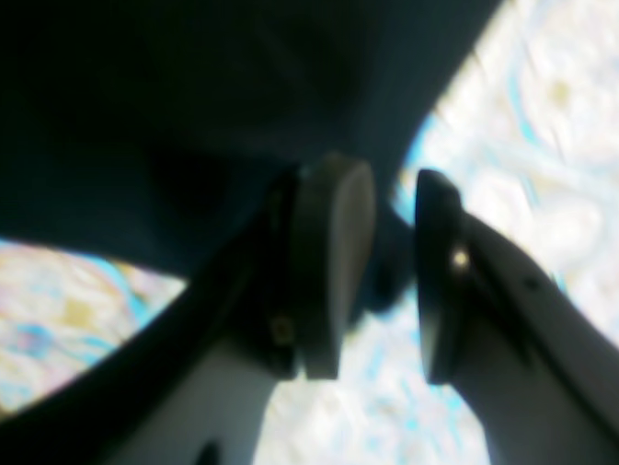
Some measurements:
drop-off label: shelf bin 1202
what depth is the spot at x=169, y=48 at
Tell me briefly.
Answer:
18.6 cm.
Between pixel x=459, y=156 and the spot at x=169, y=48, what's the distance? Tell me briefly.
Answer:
Close to 11.7 cm.
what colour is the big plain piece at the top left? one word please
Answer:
black
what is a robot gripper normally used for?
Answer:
it's used for grabbing and holding things so they can be moved.
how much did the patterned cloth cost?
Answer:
can't tell from the photo
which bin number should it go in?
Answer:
bin 1202
